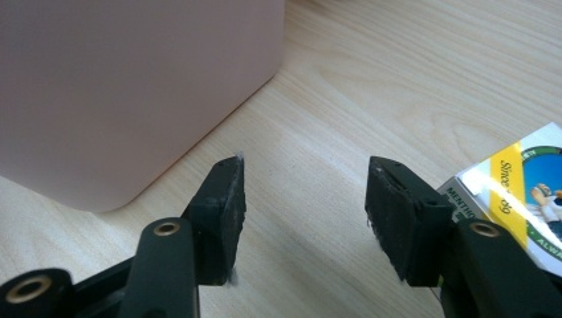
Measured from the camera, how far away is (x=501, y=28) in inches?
8.39

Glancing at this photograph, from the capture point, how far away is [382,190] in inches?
3.38

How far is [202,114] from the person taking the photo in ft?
0.489

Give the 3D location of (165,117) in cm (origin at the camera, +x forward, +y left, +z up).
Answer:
(12.9, 5.2, 1.9)

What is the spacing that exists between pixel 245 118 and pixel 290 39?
0.246ft

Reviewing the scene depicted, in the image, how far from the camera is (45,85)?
0.272ft

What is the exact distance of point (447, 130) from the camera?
16.9 cm

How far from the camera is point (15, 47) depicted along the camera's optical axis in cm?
7.2

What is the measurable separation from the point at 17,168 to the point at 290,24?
18.2cm

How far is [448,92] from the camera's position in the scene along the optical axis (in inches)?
7.21

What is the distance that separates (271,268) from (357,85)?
4.84 inches

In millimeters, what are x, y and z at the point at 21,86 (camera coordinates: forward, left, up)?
(78, 71, 20)

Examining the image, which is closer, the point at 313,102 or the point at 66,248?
the point at 66,248

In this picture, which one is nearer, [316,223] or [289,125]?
[316,223]

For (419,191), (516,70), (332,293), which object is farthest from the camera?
(516,70)

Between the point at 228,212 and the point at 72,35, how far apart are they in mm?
67

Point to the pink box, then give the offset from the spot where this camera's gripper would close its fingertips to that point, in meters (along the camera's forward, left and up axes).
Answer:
(134,86), offset (-0.005, 0.063, 0.033)

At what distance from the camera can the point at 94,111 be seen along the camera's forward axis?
10.0 cm
